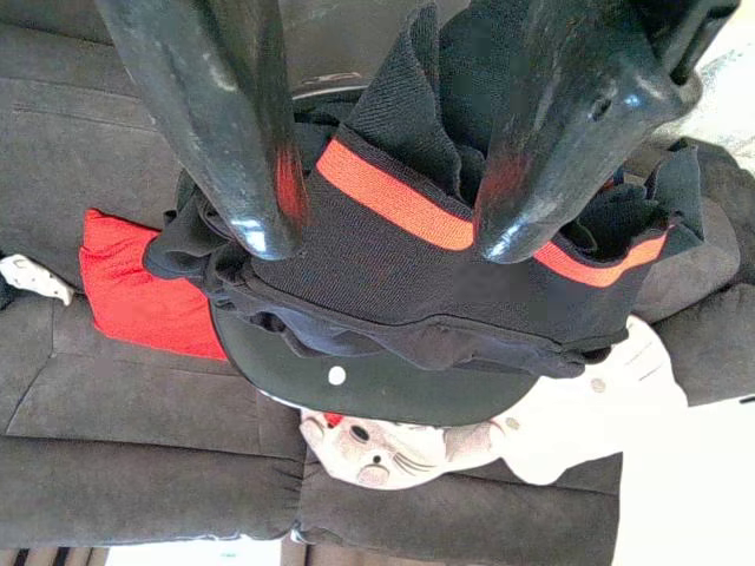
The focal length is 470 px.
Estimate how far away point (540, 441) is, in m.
0.973
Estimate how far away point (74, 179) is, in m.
0.689
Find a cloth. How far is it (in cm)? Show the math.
Pixel: (568, 423)
Endpoints: (330, 474), (673, 376)
Size in the image = √((673 - 330)² + (474 - 376)²) = 357 px
Real size ≈ 73.4 cm
Distance = focal length · real size / size in the image = 470 · 73.4 / 357 = 96.6 cm
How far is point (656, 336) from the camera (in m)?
0.890
